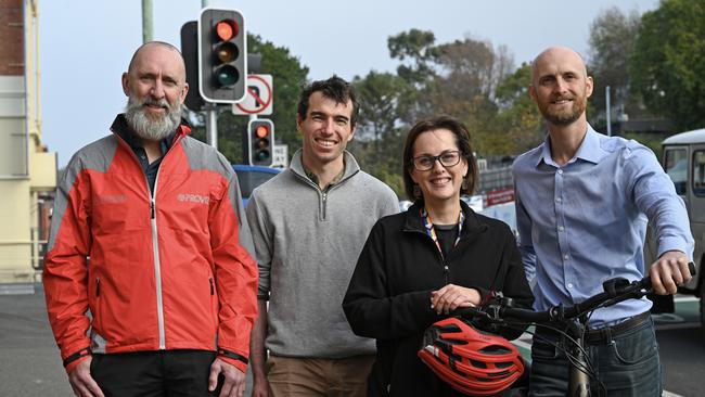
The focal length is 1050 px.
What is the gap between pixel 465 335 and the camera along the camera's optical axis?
10.6 feet

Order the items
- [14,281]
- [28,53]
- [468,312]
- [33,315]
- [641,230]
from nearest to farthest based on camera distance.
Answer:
[468,312] → [641,230] → [33,315] → [14,281] → [28,53]

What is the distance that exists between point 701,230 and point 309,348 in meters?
8.22

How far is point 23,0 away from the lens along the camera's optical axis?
98.0ft

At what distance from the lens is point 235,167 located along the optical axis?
1648 centimetres

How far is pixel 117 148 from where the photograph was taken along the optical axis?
13.0 feet

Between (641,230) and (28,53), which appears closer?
(641,230)

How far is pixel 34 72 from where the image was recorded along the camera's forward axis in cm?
3612

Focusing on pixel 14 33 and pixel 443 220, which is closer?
pixel 443 220

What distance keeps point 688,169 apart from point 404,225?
9.16 metres

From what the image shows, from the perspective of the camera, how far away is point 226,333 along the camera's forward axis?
12.7 ft

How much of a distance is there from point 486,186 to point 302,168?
5302 centimetres

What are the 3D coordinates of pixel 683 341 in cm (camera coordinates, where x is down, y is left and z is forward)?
(161, -375, 1184)

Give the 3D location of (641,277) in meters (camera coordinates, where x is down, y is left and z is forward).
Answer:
(0.30, -1.08, 3.93)

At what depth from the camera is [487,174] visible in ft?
188

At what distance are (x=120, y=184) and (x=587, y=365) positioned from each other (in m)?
1.78

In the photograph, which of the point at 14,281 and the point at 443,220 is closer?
the point at 443,220

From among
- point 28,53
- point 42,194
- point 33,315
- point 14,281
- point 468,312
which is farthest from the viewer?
point 42,194

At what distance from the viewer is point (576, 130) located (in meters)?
4.02

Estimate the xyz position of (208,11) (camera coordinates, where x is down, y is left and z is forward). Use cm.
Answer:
(-198, 152, 1109)

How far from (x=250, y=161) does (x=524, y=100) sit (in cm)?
5580

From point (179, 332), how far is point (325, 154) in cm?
102

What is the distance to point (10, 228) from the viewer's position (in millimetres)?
28391
